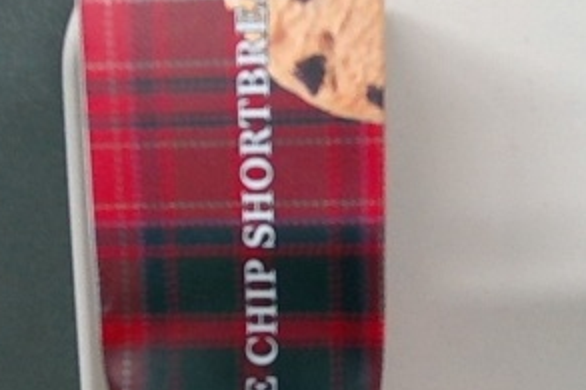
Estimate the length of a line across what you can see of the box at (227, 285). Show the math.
True span ≈ 3.7 cm
Opposite edges: (100, 289), (383, 282)
Span in pixels = sqrt((383 - 100)^2 + (289 - 282)^2) = 283 px
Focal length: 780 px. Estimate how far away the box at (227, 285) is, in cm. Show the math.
Depth = focal length * true span / span in pixels = 780 * 3.7 / 283 = 10.2 cm
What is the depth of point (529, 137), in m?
0.203
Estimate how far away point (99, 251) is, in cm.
10.0
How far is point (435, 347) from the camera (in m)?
0.209
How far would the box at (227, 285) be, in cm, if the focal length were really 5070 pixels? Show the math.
Depth = focal length * true span / span in pixels = 5070 * 3.7 / 283 = 66.3 cm
